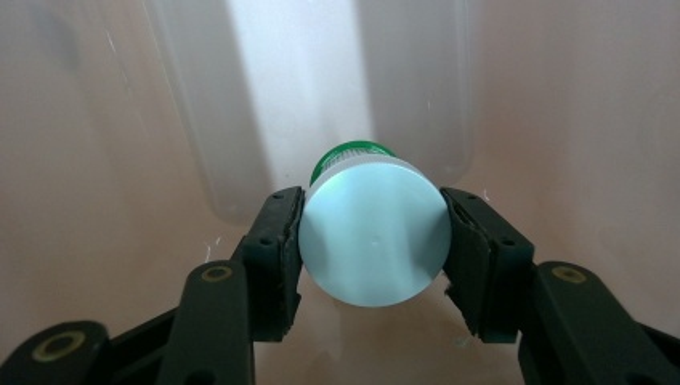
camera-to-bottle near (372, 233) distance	76 millimeters
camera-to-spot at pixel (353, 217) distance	75 millimeters
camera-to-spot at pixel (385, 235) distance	76 millimeters
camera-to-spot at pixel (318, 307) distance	203 millimeters
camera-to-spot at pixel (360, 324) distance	208 millimeters
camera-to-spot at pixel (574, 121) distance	186 millimeters
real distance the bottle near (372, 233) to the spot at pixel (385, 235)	3 millimeters
